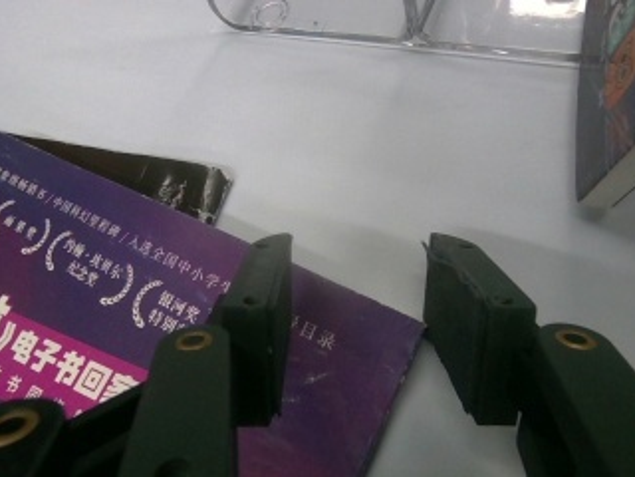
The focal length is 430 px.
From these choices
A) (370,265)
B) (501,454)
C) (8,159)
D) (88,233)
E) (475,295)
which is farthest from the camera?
(8,159)

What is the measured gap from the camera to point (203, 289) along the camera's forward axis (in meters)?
0.117

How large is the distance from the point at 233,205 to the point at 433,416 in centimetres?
8.3

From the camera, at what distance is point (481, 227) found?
0.111 m

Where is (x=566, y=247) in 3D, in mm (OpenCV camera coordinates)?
(60, 2, 103)

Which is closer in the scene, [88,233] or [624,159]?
[624,159]

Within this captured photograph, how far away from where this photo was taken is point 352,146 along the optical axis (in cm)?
13.2

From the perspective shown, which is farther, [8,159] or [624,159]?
[8,159]

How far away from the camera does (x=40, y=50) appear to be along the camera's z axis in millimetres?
206

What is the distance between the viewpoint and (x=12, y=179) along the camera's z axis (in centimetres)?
15.7

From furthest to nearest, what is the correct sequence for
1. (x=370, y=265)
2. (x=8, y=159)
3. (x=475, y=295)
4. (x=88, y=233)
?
(x=8, y=159) → (x=88, y=233) → (x=370, y=265) → (x=475, y=295)

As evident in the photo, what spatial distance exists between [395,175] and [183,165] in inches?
2.80

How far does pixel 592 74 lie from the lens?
106 millimetres

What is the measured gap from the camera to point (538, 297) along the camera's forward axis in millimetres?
101

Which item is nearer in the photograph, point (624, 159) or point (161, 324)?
point (624, 159)

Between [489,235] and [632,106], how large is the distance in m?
0.041

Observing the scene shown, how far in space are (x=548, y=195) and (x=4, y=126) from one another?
0.706ft

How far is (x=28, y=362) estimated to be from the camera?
0.412 feet

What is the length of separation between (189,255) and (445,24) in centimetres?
10.6

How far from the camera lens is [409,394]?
0.101 metres

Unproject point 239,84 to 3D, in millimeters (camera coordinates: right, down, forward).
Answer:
(-28, -56, 157)

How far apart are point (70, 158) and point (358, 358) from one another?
136 mm

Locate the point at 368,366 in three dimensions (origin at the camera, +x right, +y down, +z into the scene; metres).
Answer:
(0.012, 0.030, 0.100)
